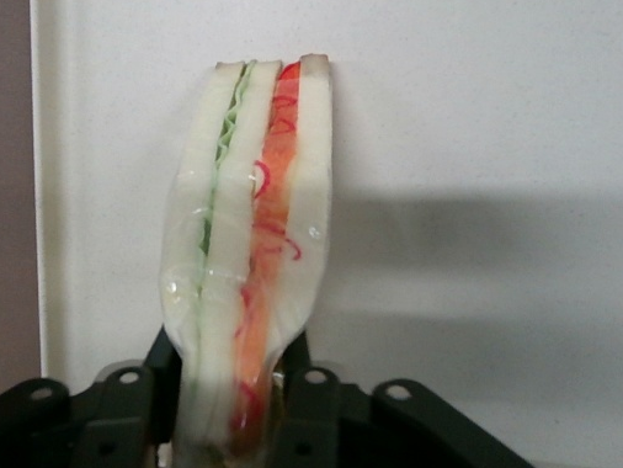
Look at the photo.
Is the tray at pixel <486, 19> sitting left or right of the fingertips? right
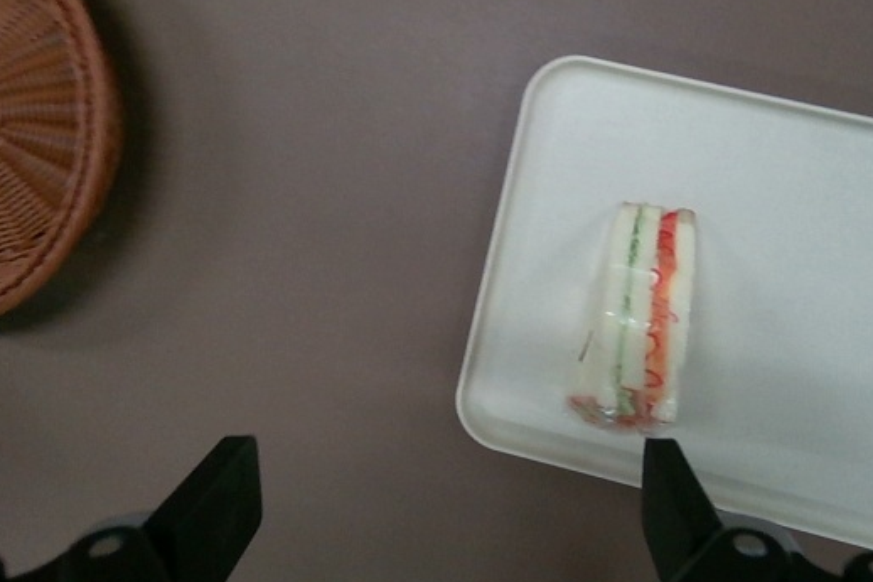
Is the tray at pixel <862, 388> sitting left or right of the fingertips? right
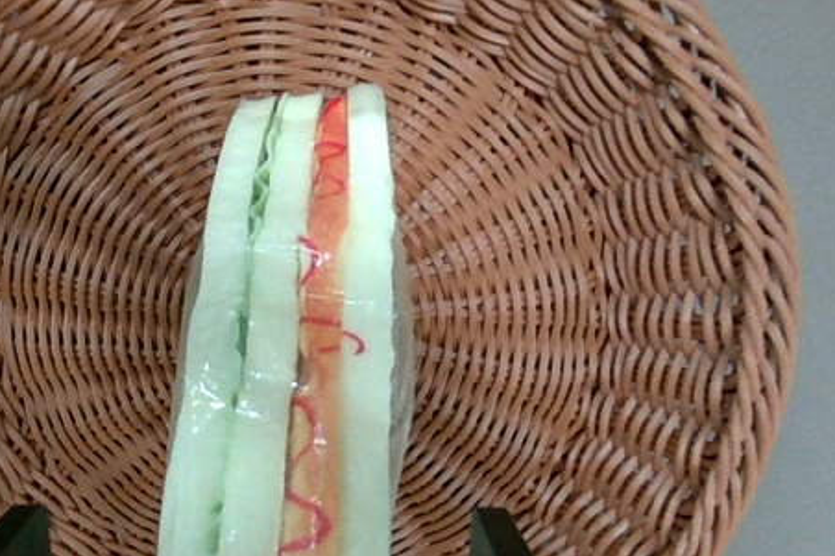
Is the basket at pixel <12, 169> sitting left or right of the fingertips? left
